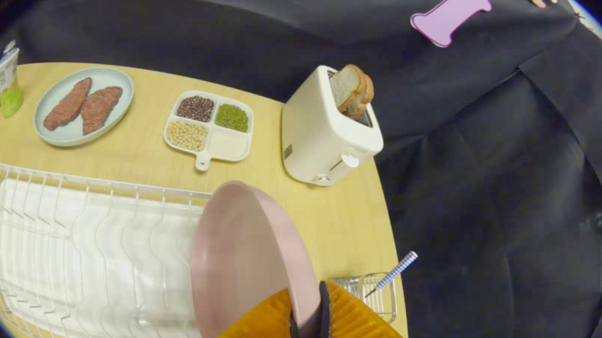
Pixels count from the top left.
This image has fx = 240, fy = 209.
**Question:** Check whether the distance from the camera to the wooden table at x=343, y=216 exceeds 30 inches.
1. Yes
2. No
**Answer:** 2

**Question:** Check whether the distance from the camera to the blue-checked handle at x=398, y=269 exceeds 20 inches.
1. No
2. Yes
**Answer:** 1

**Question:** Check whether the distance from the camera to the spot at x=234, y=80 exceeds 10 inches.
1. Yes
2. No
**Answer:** 1

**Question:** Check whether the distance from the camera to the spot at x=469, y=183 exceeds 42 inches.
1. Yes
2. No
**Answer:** 2

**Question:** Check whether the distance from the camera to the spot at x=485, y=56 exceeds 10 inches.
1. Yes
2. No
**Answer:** 1

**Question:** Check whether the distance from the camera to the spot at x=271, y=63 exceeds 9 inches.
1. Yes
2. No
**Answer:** 1

